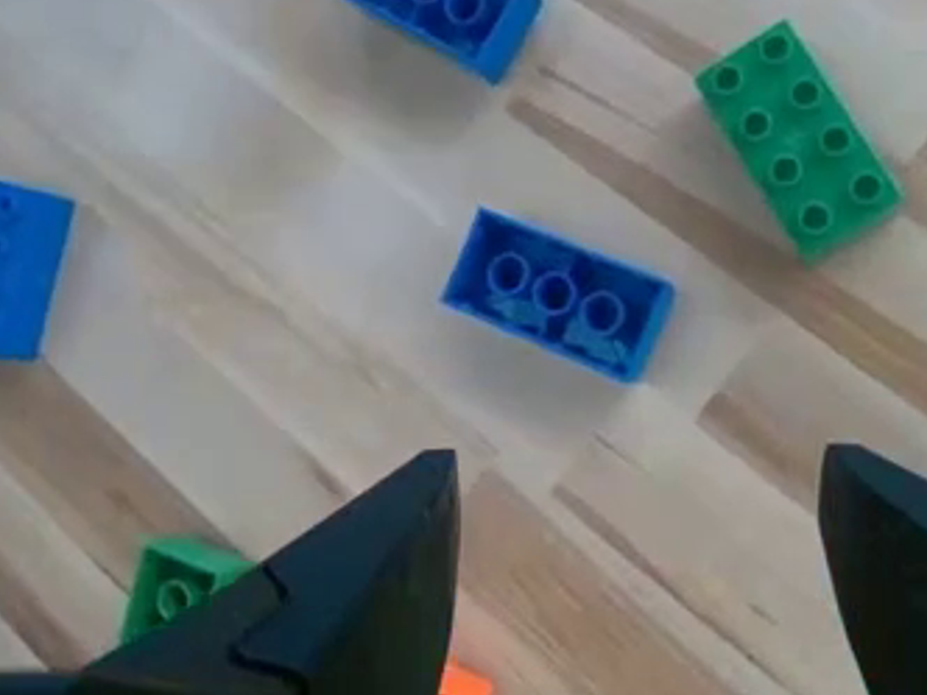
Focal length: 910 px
Q: Please check if the green block at pixel (822, 177)'s width goes beyond 10 mm. Write 1 for yes and 0 for no.
A: 1
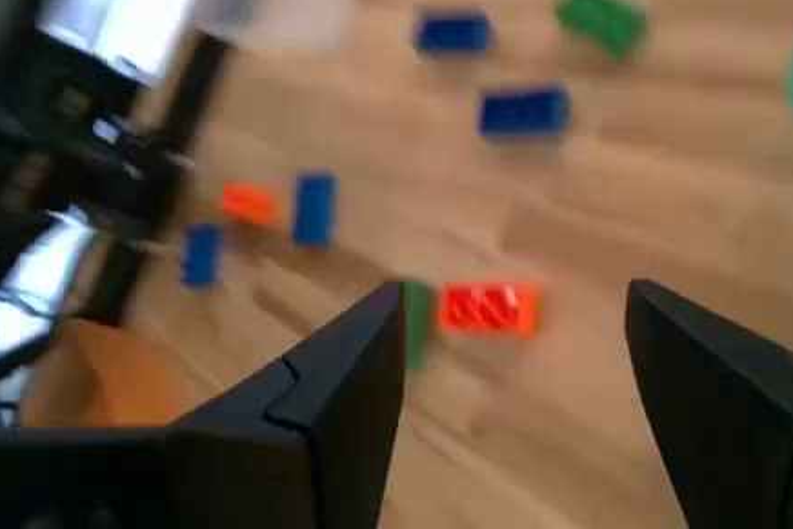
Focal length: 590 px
Q: Please check if the orange block at pixel (482, 308)'s width goes beyond 80 mm. Write 1 for yes and 0 for no.
A: 0
